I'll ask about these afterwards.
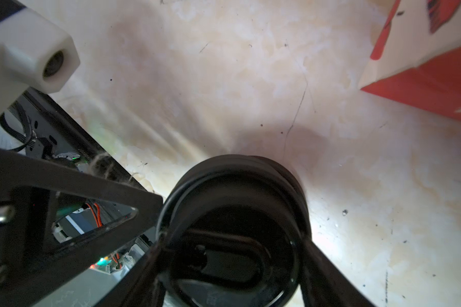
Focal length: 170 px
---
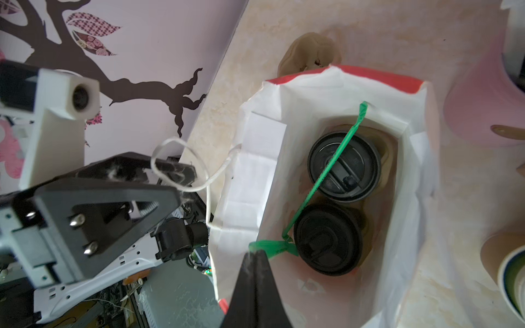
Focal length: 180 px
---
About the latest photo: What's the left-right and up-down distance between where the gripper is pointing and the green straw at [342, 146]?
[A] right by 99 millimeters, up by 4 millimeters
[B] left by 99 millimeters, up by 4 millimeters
A
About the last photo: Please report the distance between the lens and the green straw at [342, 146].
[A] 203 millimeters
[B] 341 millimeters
A
